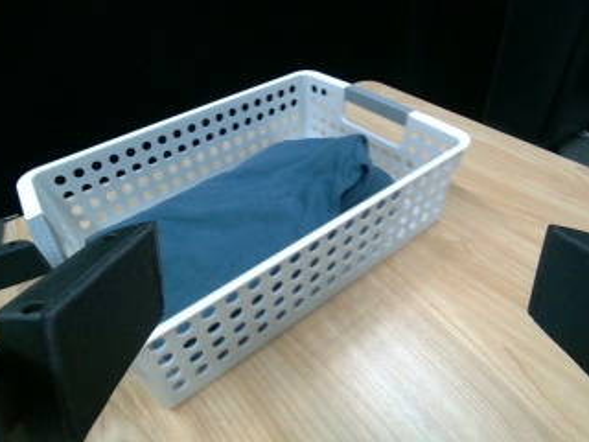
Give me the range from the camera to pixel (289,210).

Maybe 30.8 centimeters.

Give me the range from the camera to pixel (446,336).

Maybe 27.3 centimeters.

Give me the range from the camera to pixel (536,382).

Maybe 24.3 centimeters.

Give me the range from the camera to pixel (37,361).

Maybe 5.9 centimeters.

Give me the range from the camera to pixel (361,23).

Maybe 132.3 centimeters.

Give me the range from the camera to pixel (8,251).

Maybe 21.4 centimeters.

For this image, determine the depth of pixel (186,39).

106.5 centimeters, roughly.

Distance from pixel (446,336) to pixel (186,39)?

Somewhere around 104.7 centimeters.

